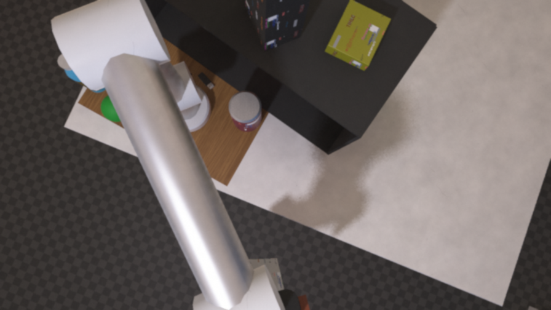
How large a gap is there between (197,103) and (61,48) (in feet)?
1.12

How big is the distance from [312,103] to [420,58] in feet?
1.48

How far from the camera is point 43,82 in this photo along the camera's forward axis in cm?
176.1

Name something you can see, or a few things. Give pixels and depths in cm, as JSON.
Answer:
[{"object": "USB stick", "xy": [205, 80], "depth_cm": 85.6}, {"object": "box", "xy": [358, 35], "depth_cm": 57.0}, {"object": "can", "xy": [245, 111], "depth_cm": 73.9}]

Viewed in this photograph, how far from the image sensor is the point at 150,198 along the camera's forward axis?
5.675ft

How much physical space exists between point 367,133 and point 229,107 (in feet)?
1.11

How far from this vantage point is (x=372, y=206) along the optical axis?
0.85 meters

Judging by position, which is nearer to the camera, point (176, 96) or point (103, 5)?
point (103, 5)

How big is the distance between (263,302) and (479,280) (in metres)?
0.67

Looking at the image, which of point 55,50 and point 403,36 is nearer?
point 403,36

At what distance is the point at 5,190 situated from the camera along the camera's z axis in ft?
5.60

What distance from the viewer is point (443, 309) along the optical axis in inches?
68.38

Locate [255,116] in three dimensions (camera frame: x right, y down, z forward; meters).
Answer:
(-0.040, -0.077, 0.739)

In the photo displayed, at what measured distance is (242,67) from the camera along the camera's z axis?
866mm

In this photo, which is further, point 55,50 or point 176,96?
point 55,50

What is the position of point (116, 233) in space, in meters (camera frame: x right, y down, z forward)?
(-0.734, 0.362, 1.709)

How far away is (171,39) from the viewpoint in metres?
0.87

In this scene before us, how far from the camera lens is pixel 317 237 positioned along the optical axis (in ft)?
5.72
